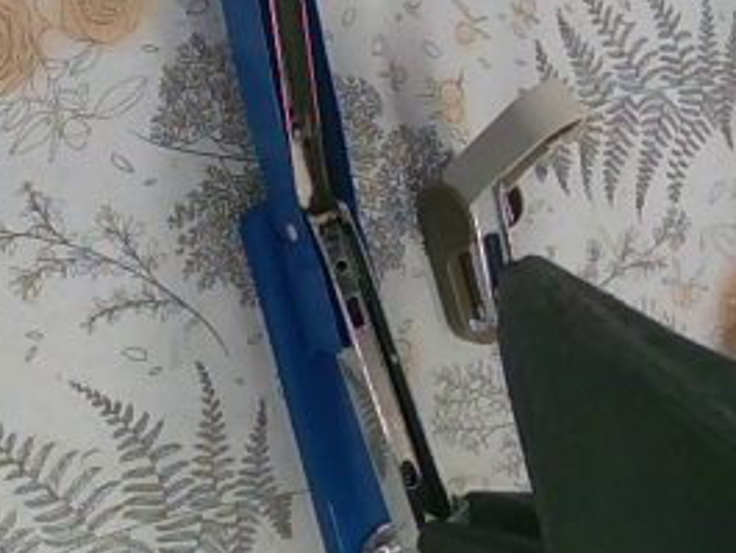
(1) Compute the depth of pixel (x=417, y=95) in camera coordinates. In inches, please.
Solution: 15.5 inches
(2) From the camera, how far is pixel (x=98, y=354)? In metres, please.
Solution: 0.328 metres
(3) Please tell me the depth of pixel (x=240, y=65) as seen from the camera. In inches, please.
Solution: 13.1 inches
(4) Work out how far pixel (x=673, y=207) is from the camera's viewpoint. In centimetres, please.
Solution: 48.1 centimetres
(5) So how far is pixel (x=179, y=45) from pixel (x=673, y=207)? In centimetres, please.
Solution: 24.2 centimetres
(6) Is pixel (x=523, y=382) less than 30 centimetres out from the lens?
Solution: yes
